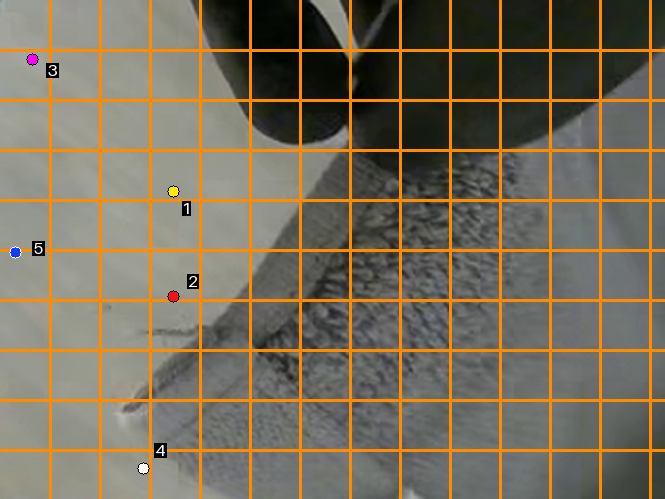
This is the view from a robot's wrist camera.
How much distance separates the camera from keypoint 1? approx. 577 mm
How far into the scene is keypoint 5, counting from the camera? approx. 544 mm
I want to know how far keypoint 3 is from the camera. approx. 567 mm
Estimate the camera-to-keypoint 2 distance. approx. 565 mm
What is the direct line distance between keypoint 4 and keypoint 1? approx. 188 mm
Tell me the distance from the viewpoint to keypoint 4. approx. 543 mm
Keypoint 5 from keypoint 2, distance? approx. 108 mm
